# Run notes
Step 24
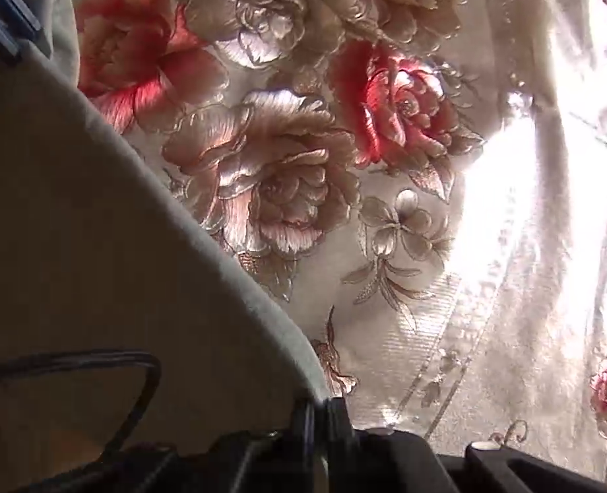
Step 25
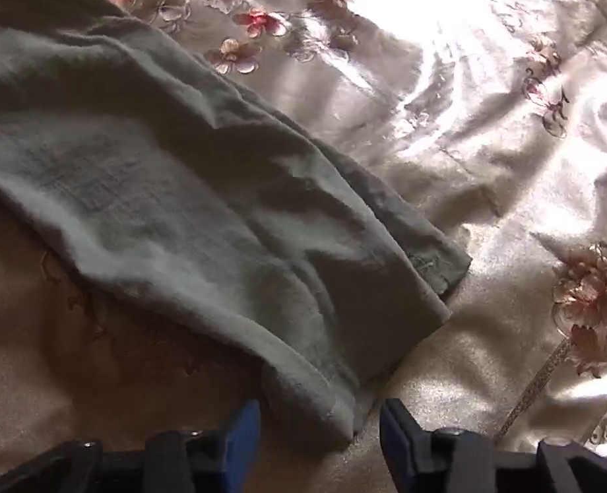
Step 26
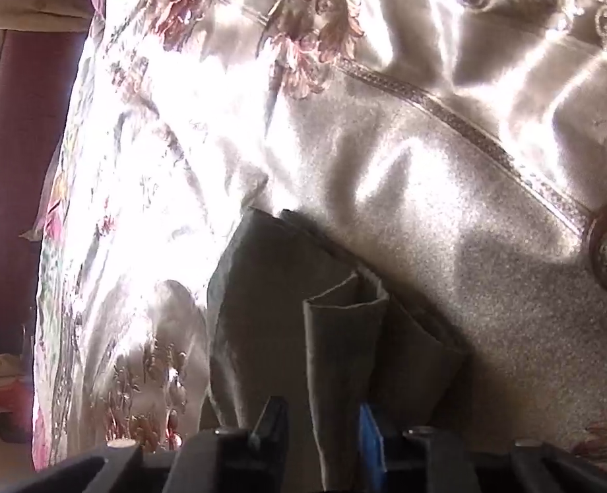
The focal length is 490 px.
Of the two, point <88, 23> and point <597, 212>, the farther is point <88, 23>.
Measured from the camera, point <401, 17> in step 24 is 31 cm away.
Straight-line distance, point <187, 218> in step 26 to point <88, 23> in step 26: 183 cm.
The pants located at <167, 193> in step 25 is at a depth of 26 cm.
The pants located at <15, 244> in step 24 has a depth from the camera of 18 cm.
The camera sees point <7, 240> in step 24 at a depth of 18 cm.
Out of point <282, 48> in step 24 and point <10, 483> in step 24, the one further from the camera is point <282, 48> in step 24.
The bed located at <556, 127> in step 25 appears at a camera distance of 34 cm.
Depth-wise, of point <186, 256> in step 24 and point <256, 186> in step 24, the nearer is point <186, 256> in step 24.
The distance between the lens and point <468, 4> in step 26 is 14 cm.
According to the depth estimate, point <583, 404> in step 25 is 23 cm from the camera.
